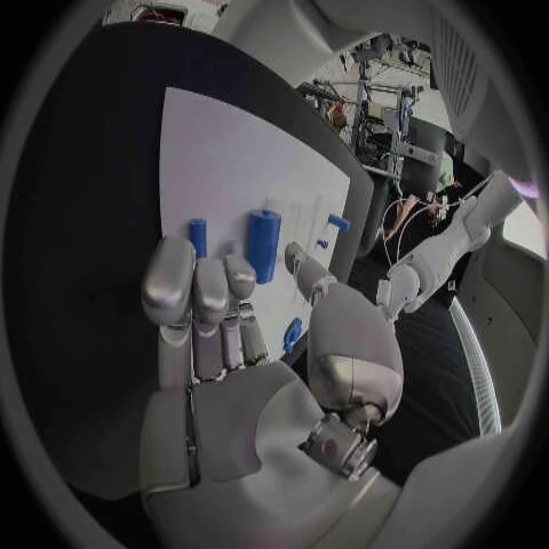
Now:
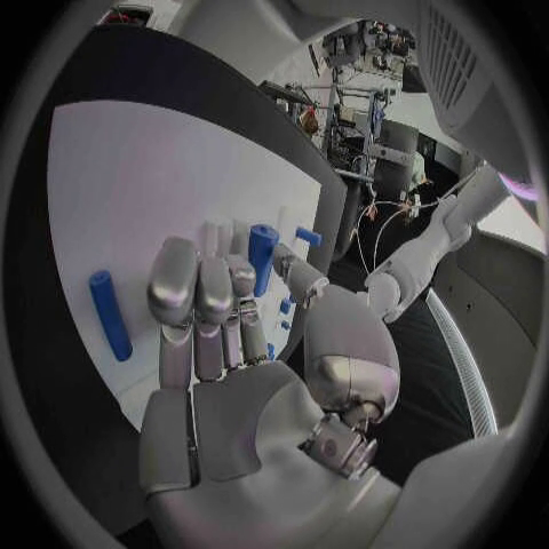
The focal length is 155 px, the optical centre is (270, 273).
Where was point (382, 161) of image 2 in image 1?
[410, 160]
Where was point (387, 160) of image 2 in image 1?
[414, 159]
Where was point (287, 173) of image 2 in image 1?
[323, 167]
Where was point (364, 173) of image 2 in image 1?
[391, 170]
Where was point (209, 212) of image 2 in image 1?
[269, 191]
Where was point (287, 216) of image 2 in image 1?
[322, 204]
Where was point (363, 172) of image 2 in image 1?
[390, 169]
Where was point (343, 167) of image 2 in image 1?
[371, 163]
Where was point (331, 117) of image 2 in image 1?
[358, 113]
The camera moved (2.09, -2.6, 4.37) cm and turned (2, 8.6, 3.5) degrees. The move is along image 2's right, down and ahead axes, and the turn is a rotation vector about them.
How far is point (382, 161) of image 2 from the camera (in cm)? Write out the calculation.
In image 1: (410, 160)
Lens distortion: too large to triangulate
Depth ≈ 89.0 cm
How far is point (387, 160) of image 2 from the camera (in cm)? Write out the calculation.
In image 1: (414, 159)
Lens distortion: too large to triangulate
Depth ≈ 85.9 cm
